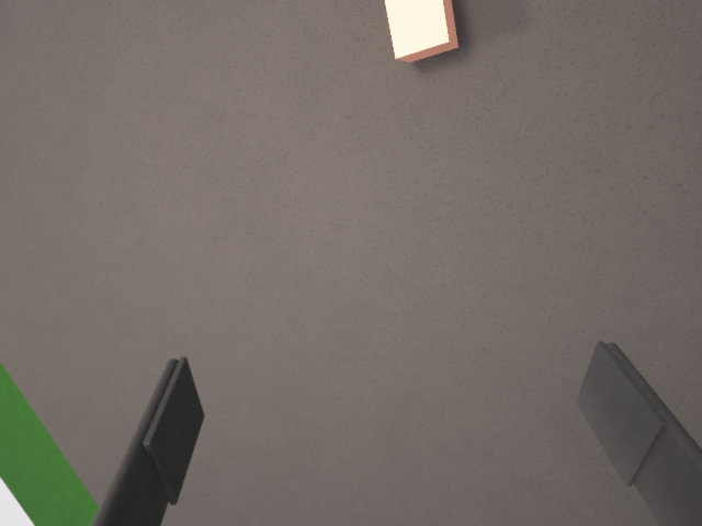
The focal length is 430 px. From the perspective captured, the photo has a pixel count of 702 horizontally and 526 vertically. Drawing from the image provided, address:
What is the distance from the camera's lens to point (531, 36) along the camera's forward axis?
0.961 feet

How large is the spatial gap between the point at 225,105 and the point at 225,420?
1.292ft

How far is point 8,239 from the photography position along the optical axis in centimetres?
61.7

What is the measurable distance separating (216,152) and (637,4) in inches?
14.00

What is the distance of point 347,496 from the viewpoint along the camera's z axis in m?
0.52

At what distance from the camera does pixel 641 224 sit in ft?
1.00

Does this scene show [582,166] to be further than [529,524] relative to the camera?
No

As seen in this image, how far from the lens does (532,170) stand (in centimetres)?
32.1

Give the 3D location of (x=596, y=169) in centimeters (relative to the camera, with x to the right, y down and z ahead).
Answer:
(17.5, -6.7, 30.4)

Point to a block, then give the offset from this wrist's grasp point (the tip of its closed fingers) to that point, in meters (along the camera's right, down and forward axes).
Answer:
[421,27], offset (0.037, -0.185, 0.182)

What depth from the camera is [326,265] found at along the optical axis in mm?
420

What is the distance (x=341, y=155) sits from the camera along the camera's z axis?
375 mm

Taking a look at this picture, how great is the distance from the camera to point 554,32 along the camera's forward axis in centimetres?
28.7

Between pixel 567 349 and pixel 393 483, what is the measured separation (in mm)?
258

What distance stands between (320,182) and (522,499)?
0.37 meters

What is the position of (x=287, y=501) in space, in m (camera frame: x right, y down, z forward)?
(-0.084, 0.319, 0.569)

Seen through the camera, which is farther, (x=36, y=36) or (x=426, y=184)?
(x=36, y=36)

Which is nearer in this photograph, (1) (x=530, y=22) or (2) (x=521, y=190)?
(1) (x=530, y=22)
